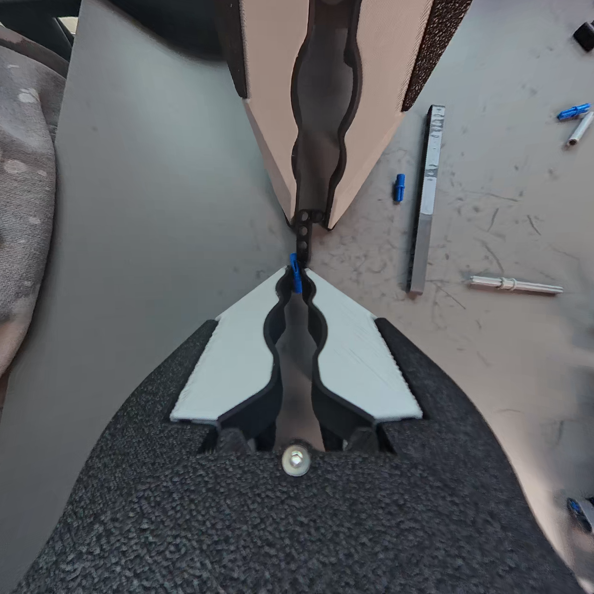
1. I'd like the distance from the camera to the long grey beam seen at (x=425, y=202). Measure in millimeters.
Maybe 152 mm.
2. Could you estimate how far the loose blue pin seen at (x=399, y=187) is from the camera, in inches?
6.0 in.
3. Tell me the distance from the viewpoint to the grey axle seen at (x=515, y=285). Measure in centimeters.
Estimated at 14.8 cm.
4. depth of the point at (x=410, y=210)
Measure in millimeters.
Roughly 158 mm from the viewpoint.
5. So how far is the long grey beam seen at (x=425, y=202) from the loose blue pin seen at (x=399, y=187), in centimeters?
1.8 cm or so.
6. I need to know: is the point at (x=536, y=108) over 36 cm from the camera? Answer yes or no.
no
